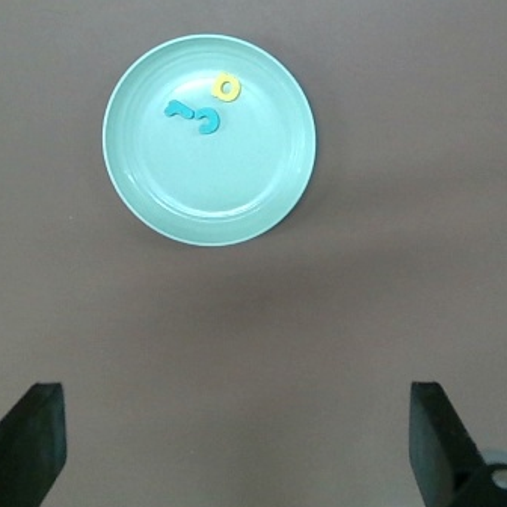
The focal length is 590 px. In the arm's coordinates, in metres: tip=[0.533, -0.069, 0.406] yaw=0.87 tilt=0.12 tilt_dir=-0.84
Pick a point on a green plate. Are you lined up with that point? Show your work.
Green plate: pixel (213, 174)
Going straight down, the gripper lands at: (272, 154)
Gap right in the image ≈ -0.057 m
Gap up in the image ≈ -0.019 m
Image right, in the arm's axes = (cos(yaw), sin(yaw)) = (cos(0.87), sin(0.87)) = (0.645, 0.764)
Image up, in the arm's axes = (-sin(yaw), cos(yaw)) = (-0.764, 0.645)
Move = gap right · image right + gap up · image up = -0.057 · (0.645, 0.764) + (-0.019) · (-0.764, 0.645) = (-0.022, -0.056) m
Goal = tip + move = (0.533, -0.069) + (-0.022, -0.056) = (0.511, -0.125) m
Distance to move = √((-0.022)² + (-0.056)²) = 0.060 m
Lined up (within 0.02 m)? 0.060 ≥ 0.02, so no
